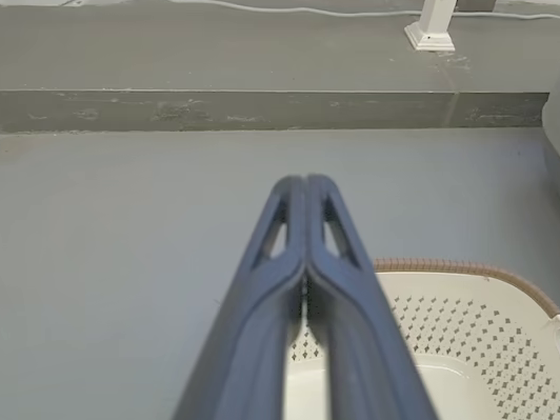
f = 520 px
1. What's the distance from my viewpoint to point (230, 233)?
662 mm
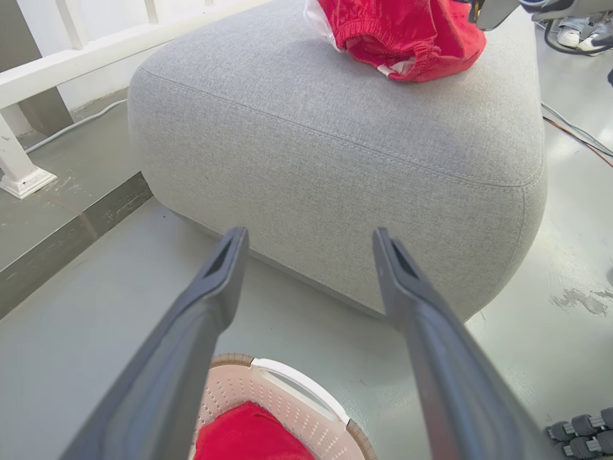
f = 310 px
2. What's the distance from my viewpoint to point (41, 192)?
547 mm
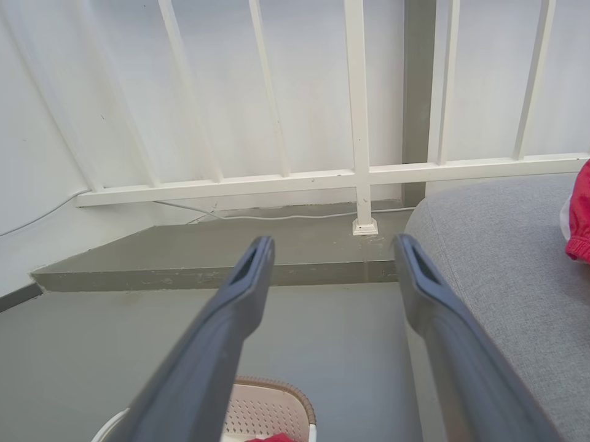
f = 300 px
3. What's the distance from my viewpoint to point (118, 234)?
1055 mm
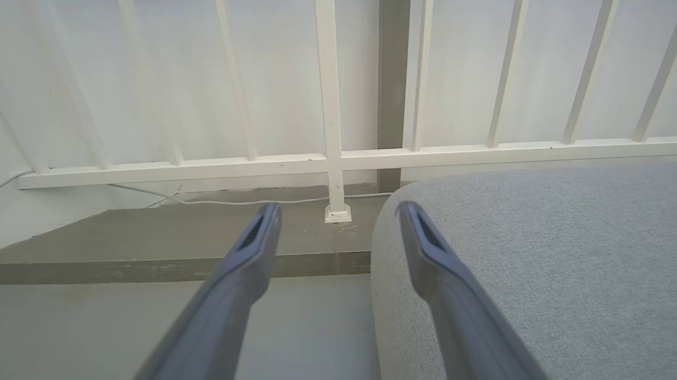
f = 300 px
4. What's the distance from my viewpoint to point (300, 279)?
725 mm
